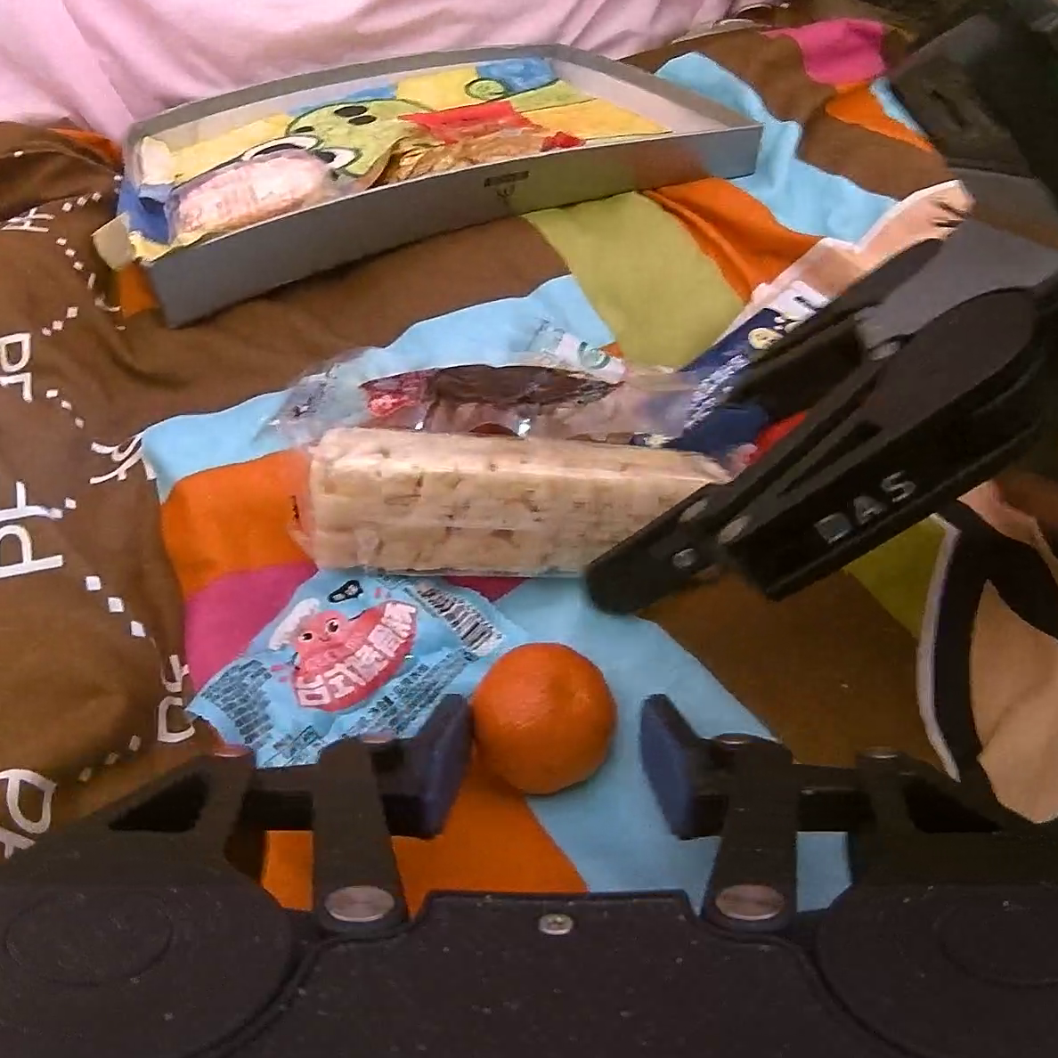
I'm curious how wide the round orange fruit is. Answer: 34mm
